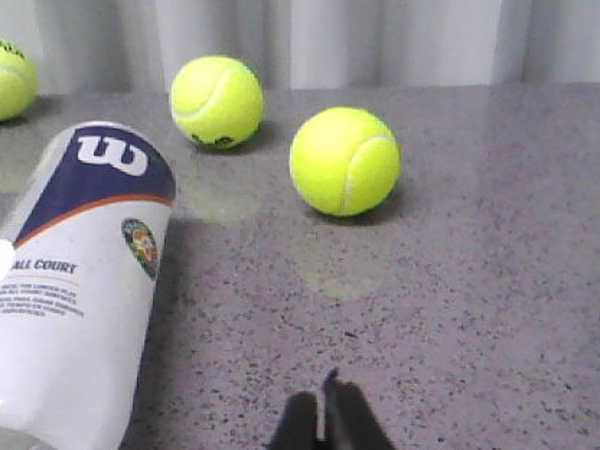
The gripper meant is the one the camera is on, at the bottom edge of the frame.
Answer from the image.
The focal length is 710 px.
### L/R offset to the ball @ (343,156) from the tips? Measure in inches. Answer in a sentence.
The off-center distance of the ball @ (343,156) from the gripper centerline is 0.5 in right.

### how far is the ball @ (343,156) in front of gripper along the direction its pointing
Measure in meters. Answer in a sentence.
To be level with the ball @ (343,156), the gripper must still advance 0.306 m.

